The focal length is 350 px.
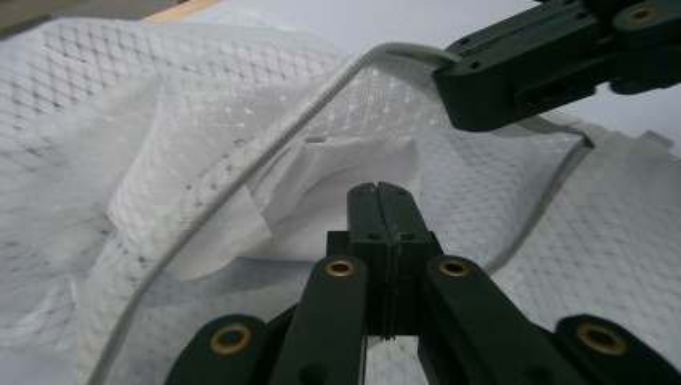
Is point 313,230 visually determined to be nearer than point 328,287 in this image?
No

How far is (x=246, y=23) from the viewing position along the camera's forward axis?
324 mm

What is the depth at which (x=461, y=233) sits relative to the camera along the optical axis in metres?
0.174

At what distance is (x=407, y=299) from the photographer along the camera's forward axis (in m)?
0.078

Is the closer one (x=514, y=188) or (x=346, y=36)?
(x=514, y=188)

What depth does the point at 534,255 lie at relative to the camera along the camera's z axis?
16.4 cm

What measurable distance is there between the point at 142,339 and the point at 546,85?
0.181 m

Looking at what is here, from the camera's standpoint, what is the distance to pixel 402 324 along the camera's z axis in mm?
80

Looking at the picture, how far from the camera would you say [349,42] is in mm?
295

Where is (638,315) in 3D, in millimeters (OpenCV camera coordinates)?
(124, 51, 144)

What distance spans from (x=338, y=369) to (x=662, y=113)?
0.925 feet

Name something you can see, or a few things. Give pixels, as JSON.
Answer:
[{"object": "white cloth", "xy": [322, 193]}]

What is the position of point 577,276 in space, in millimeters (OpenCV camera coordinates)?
(106, 38, 156)

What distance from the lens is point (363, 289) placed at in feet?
0.211

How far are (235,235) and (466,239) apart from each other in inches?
4.35

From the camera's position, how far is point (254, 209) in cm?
12.7

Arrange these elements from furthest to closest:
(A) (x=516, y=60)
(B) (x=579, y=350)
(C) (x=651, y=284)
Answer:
(C) (x=651, y=284), (A) (x=516, y=60), (B) (x=579, y=350)

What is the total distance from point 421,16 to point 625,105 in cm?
17.9
